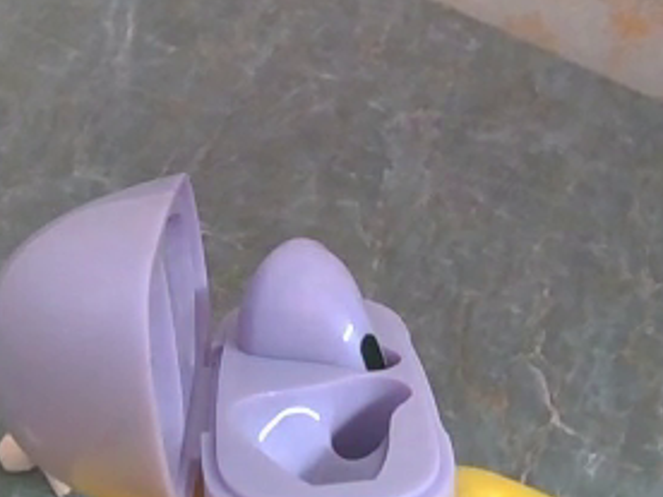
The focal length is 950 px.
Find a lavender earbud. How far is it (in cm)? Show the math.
Location: (306, 310)
Endpoints: (246, 292), (365, 309)
Apparent size = sqrt((365 - 246)**2 + (309 - 292)**2) = 120 px
Physical size ~ 1.2 cm
Depth = focal length * physical size / apparent size = 950 * 1.2 / 120 = 9.5 cm
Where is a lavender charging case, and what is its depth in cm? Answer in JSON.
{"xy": [128, 394], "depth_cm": 6.5}
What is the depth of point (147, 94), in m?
0.559
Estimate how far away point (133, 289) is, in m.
0.068
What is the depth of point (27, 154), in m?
0.494
